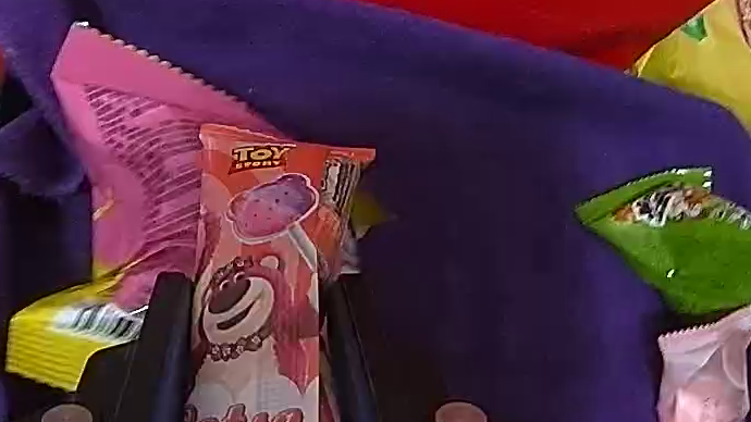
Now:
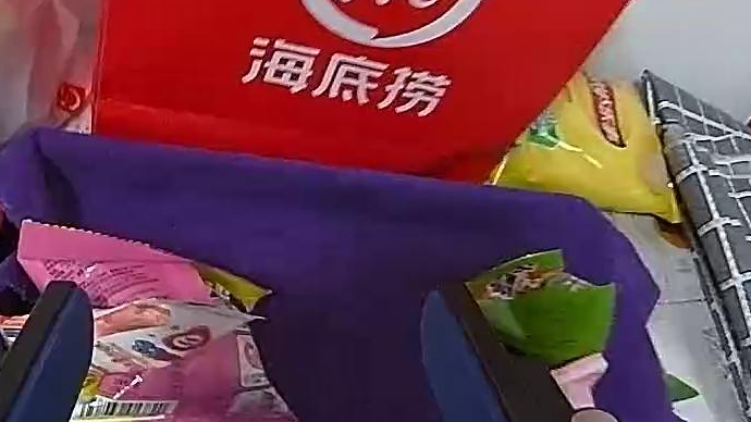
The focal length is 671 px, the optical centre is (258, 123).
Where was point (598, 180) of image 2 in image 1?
[737, 89]
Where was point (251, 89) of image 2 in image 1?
out of view
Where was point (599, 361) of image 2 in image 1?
[750, 316]
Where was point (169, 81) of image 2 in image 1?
out of view
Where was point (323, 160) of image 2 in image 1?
[452, 19]
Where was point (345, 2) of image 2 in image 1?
out of view
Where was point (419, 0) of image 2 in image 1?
out of view
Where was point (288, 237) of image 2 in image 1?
[397, 118]
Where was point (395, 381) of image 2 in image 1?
[522, 322]
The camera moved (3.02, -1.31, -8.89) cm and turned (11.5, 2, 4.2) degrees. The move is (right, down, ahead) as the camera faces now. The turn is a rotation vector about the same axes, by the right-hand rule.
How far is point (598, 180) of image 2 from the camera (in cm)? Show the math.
Match in image 1: (737, 89)
Lens distortion: too large to triangulate
Estimated depth ≈ 39.2 cm
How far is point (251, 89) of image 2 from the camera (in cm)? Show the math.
Match in image 1: out of view, so can't triangulate
Estimated depth ≈ 30.6 cm
